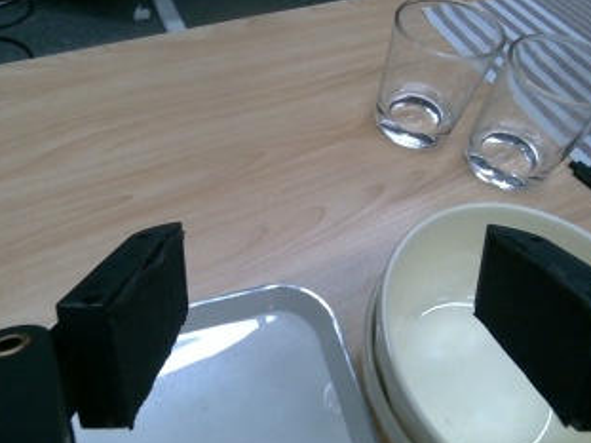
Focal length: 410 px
> So is the tray at pixel (270, 375) further from the camera than 0.3 m, would you say? Answer yes or no.
No.
> I need the depth offset of pixel (472, 52) relative to the bowl at pixel (460, 375), please. (Unit: m) Round it.
0.10 m.
> Can you tell how far pixel (569, 194) is from the camera in m? Round it.
0.31 m.
> Depth-wise, which is further back, pixel (312, 322) or pixel (571, 411)?
Pixel (312, 322).
> Compute the depth of pixel (200, 88) in camera coordinates. (Unit: m) Round it.
0.35 m.
